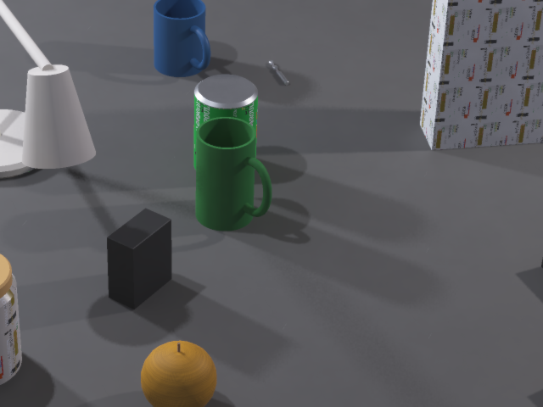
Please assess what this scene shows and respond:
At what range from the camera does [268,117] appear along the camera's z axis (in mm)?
2008

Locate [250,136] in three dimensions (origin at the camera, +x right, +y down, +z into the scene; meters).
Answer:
(-0.023, -0.076, 1.787)

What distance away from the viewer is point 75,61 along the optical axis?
6.906 ft

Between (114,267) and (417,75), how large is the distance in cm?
60.9

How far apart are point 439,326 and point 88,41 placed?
0.72m

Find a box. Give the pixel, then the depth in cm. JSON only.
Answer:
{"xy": [139, 258], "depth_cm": 165.7}

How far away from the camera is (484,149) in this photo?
1964mm

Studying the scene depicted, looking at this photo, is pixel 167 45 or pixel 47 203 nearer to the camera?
pixel 47 203

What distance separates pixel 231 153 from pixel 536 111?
0.42 metres

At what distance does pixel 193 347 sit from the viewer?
1.54 metres

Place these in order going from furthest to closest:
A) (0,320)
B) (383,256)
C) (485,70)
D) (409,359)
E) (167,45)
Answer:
(167,45) → (485,70) → (383,256) → (409,359) → (0,320)

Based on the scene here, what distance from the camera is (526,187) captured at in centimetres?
189.9

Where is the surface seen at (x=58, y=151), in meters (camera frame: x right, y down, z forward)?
(-0.208, -0.051, 1.563)

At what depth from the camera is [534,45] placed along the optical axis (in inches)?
74.61

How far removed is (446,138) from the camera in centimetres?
195.2

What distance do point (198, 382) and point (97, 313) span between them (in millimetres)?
205

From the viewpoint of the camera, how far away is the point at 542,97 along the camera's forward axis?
6.366 feet

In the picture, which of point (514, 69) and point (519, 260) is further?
point (514, 69)
